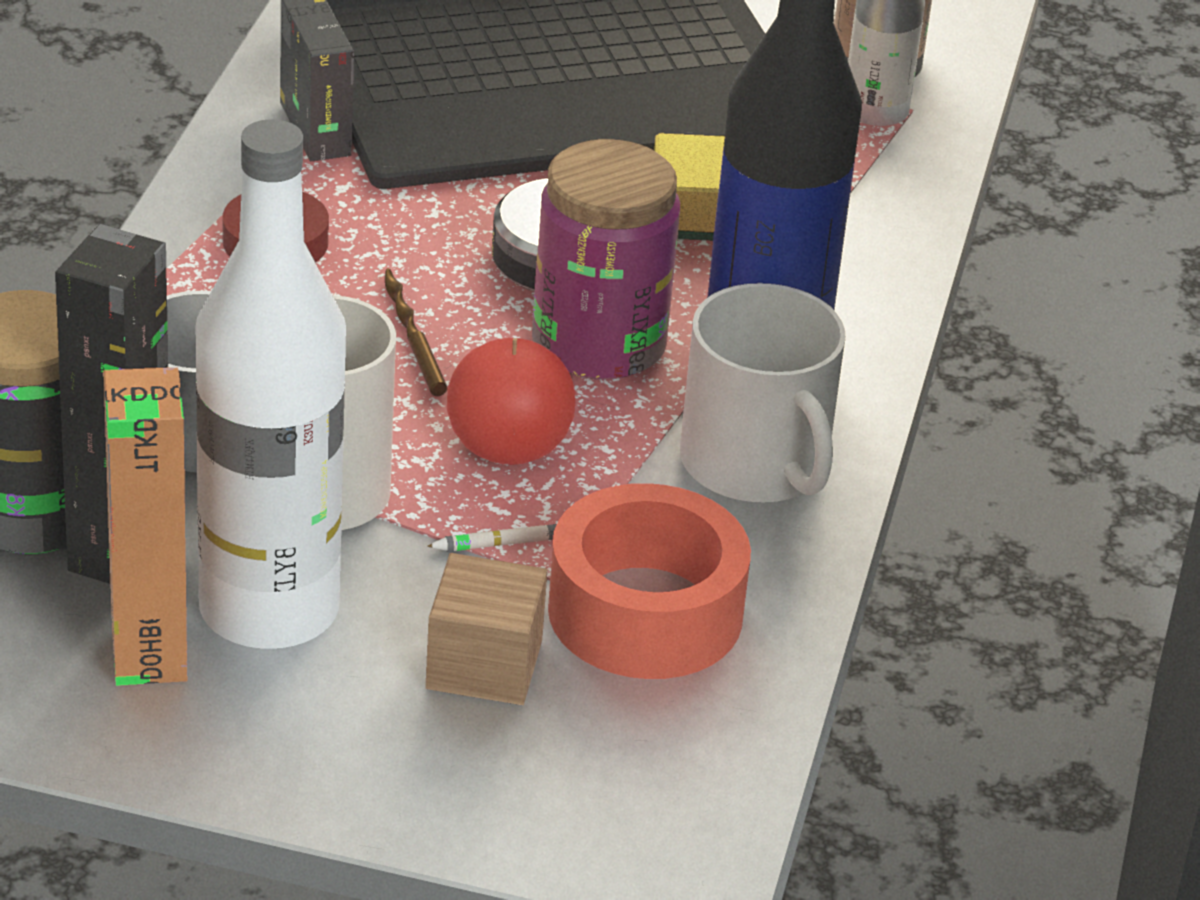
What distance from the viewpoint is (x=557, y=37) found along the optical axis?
88.92 inches

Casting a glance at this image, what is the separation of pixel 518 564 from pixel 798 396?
20.0 centimetres

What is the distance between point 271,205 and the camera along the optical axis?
163.4 centimetres

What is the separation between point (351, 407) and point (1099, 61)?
1856mm

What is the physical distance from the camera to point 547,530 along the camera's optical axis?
1.863m

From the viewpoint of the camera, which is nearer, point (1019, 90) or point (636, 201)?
point (636, 201)

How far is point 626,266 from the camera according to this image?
6.324 ft

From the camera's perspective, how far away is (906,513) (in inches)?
113.91

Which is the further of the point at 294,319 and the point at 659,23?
the point at 659,23

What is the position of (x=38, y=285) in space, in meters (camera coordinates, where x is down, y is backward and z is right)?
(-0.151, -3.069, -0.516)

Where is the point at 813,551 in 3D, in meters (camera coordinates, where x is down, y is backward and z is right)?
(0.057, -1.877, 0.120)

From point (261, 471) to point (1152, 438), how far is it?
1.455 meters

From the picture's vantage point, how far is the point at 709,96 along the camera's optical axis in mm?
2215

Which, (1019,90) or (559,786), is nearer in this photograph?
(559,786)

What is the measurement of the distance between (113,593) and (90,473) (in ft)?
0.285

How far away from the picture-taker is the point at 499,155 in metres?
2.143

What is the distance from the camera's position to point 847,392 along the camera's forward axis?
6.543 ft
